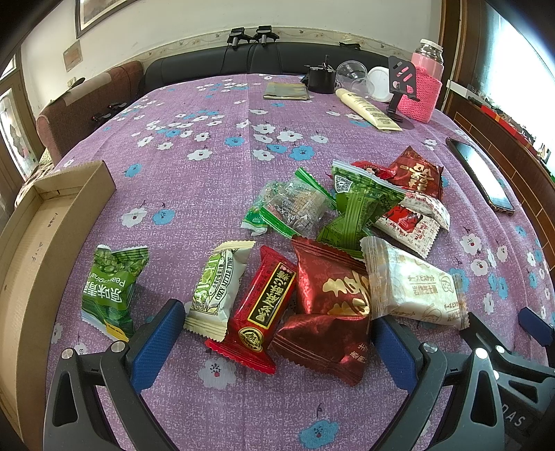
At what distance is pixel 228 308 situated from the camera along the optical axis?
9.6 cm

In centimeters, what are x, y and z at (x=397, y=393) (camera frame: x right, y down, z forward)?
(6.8, 8.6, 8.0)

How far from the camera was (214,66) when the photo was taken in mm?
993

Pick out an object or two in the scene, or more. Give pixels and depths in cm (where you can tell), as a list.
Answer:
- cream packet (218, 288): 9.7 cm
- dark red foil packet (329, 305): 8.8 cm
- green pea packet (110, 288): 8.7 cm
- black label (258, 308): 9.7 cm
- cardboard box (38, 243)

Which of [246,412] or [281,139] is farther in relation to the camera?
[281,139]

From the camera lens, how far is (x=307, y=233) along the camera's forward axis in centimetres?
13.6

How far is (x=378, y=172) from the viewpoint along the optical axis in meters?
0.169

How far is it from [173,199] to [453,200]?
11.00 inches

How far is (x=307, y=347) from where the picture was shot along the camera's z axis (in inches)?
3.18

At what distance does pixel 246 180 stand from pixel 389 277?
0.442ft

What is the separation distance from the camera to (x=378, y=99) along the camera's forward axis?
347 millimetres

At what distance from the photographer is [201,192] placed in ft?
0.555

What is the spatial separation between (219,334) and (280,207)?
8.5cm

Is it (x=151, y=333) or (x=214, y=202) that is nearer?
(x=151, y=333)

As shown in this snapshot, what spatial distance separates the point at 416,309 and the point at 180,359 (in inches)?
5.13

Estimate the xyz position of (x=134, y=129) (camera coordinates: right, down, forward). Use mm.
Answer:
(-249, -195, 281)

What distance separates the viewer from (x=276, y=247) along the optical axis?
0.453 ft

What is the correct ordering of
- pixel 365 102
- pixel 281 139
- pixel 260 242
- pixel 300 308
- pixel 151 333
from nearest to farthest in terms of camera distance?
pixel 151 333
pixel 300 308
pixel 260 242
pixel 281 139
pixel 365 102
